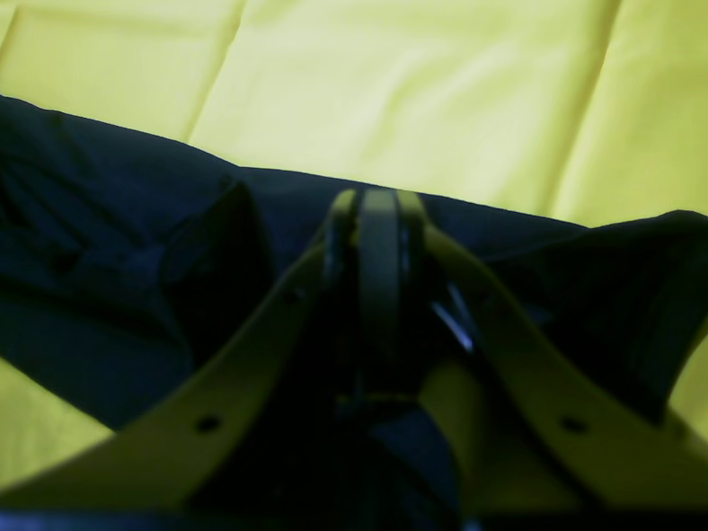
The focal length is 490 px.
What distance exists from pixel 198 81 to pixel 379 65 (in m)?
0.137

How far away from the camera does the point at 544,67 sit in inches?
10.80

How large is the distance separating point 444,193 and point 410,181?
0.86 inches

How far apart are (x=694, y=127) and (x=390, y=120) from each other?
166 mm

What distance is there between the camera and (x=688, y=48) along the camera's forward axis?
250 mm

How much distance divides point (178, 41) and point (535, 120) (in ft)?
0.886

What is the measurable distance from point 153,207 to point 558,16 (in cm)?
26.8

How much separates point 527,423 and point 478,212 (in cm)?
21.6

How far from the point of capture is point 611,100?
258 mm

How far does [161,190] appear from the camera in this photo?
12.22 inches

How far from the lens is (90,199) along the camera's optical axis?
0.326 metres

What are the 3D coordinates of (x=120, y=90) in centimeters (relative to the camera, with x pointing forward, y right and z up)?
(38.2, -17.6, 13.4)

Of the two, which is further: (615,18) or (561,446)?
(615,18)

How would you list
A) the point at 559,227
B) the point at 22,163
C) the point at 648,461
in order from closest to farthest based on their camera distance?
the point at 648,461 < the point at 559,227 < the point at 22,163

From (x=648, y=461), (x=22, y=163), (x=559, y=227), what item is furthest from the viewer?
(x=22, y=163)

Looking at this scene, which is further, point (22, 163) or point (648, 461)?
point (22, 163)

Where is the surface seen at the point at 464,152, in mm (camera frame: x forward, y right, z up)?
(280, 65, 66)

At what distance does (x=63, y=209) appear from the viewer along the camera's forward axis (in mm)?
334

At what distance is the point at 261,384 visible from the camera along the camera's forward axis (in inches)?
2.63

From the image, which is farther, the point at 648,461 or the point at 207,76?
the point at 207,76

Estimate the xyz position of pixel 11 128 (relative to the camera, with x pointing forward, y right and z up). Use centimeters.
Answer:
(36.6, -24.6, 9.9)

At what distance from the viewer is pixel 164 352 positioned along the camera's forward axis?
29.6cm

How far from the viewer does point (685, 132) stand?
0.242m
